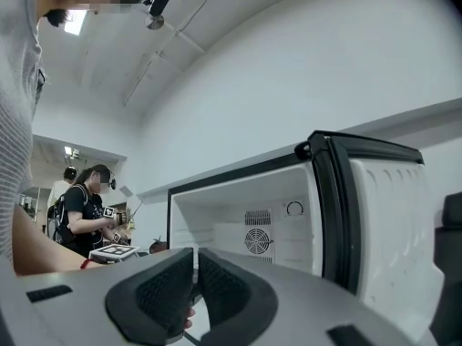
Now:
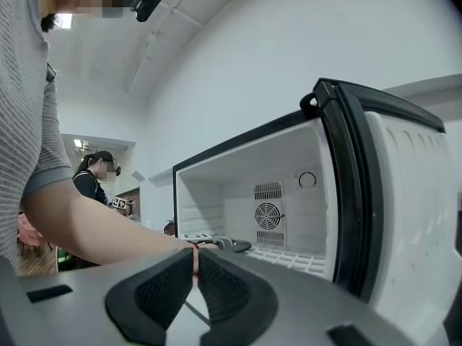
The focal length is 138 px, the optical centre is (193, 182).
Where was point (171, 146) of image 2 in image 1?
[163, 164]
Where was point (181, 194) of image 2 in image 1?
[175, 217]
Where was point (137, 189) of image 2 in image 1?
[123, 204]
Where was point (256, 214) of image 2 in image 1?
[246, 239]
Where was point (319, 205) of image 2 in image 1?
[305, 232]
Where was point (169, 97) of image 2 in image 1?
[165, 117]
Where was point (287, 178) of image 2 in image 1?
[276, 206]
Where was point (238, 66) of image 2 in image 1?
[234, 94]
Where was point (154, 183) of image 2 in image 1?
[142, 200]
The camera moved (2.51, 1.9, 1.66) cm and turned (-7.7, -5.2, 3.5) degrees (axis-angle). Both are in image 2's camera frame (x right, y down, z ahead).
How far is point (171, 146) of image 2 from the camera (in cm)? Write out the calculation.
In image 1: (163, 164)
Lens distortion: small
Corrected for the turn = (163, 164) rotated by (7.7, 5.2, -3.5) degrees = (174, 147)
Shift in x = 174 − 171 = 3 px, too small to triangulate
Estimated depth ≈ 154.8 cm
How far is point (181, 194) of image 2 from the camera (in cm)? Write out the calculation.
In image 1: (175, 217)
Lens distortion: small
Corrected for the turn = (175, 217) rotated by (7.7, 5.2, -3.5) degrees = (189, 198)
Shift in x = 189 − 181 = 8 px, too small to triangulate
Estimated depth ≈ 43.1 cm
